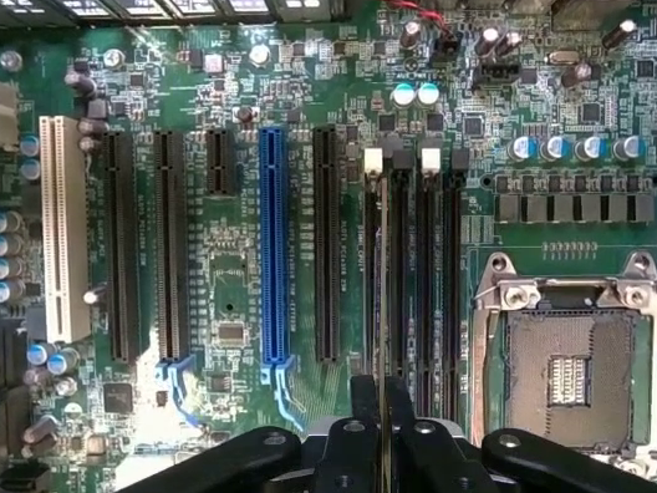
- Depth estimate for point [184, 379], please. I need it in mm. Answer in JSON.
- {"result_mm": 201}
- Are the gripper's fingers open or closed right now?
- They are closed around a thin, upright object seen edge-on.
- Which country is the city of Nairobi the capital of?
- Nairobi is the capital of Kenya.
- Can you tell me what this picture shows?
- A black gripper holds a thin, upright piece over a green circuit board with long slots, many small components and a square metal-framed socket on the right.
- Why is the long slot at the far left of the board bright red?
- It isn't red; the long slot at the far left is cream-white.
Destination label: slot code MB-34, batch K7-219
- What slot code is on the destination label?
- MB-34
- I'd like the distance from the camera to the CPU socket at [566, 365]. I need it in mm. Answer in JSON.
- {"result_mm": 191}
